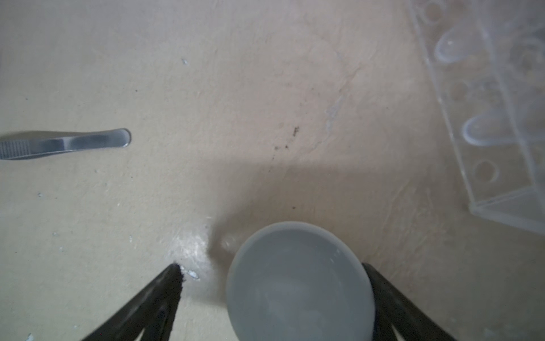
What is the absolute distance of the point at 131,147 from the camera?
11.8 cm

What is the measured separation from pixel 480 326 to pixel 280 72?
0.16m

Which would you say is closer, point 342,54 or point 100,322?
point 342,54

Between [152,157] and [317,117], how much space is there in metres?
0.10

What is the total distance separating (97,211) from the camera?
122mm

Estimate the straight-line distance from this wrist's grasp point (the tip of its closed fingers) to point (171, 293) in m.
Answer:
0.04

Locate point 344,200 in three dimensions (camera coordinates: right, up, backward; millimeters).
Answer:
(41, -16, -105)

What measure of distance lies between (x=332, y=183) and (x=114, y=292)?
0.493 feet

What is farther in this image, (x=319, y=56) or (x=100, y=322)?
(x=100, y=322)

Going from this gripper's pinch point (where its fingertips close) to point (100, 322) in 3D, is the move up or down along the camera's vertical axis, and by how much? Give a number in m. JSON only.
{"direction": "down", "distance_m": 0.043}

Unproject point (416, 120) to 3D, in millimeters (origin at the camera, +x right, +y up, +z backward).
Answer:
(76, 23, -99)

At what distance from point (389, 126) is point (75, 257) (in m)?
0.20

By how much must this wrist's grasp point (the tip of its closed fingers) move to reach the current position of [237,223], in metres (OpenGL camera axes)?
(-0.018, 0.020, -0.018)

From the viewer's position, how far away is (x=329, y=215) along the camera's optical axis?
0.11 m

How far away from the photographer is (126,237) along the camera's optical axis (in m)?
0.12

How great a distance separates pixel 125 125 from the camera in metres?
0.12

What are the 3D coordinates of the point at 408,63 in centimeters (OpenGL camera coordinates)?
(7.2, 5.0, -9.9)

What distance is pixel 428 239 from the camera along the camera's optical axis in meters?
0.10

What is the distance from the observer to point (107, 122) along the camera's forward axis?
0.12 meters

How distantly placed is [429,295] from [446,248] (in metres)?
0.03

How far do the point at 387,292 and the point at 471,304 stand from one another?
0.07 m

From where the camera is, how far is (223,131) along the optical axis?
0.11 meters

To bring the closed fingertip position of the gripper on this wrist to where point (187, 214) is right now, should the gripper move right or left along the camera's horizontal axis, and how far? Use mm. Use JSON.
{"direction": "left", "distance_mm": 48}

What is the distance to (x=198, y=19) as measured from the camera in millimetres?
111
